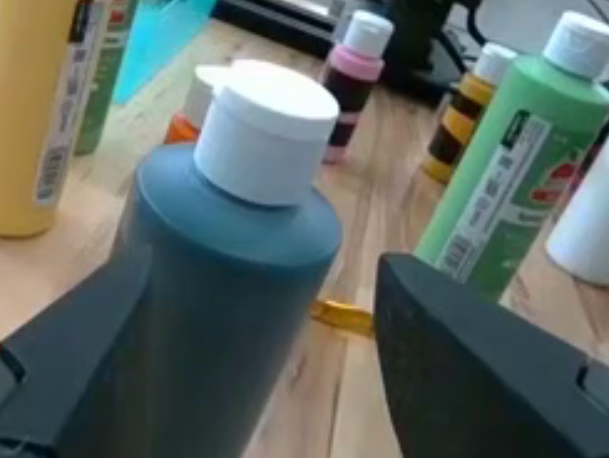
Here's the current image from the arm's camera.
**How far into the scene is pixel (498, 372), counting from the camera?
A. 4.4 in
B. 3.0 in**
B. 3.0 in

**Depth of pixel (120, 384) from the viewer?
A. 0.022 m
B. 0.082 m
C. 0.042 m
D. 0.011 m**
B. 0.082 m

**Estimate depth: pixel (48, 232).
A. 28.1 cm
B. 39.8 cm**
B. 39.8 cm

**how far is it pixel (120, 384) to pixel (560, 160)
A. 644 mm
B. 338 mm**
B. 338 mm

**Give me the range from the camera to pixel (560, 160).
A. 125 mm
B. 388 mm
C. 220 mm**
B. 388 mm

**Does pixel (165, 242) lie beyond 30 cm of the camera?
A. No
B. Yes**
A. No

